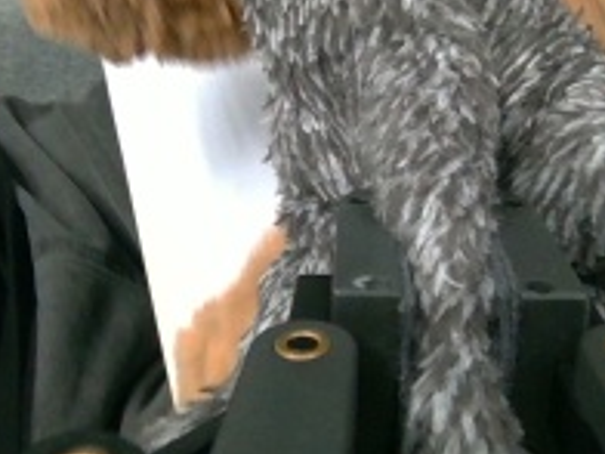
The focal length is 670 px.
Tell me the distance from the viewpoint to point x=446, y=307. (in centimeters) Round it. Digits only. 8
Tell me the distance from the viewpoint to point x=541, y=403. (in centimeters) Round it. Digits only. 7
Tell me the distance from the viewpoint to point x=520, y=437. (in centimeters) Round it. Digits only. 7
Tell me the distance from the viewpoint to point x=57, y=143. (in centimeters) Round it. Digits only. 41
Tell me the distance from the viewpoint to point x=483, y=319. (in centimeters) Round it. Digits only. 8
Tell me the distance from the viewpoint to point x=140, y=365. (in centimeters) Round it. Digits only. 33
